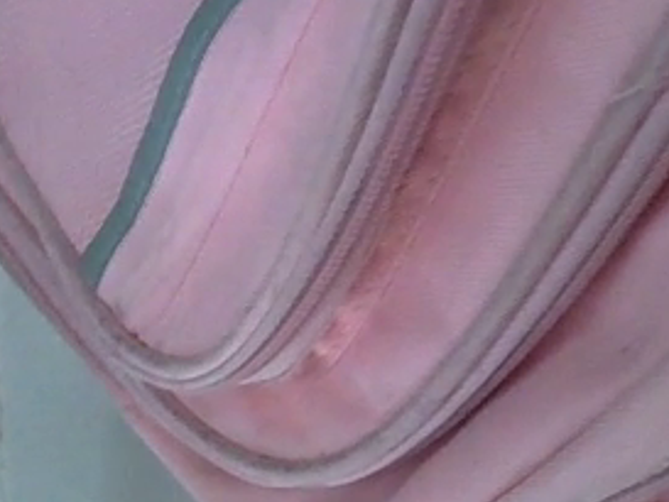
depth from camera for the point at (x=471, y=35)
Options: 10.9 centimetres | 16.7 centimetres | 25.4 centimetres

16.7 centimetres

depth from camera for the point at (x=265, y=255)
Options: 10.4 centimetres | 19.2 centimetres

19.2 centimetres

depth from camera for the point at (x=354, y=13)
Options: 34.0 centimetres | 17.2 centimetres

17.2 centimetres

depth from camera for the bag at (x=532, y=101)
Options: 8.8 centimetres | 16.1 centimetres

16.1 centimetres

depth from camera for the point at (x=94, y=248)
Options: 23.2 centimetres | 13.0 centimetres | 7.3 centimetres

23.2 centimetres

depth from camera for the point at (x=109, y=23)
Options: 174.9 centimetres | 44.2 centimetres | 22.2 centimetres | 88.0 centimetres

22.2 centimetres

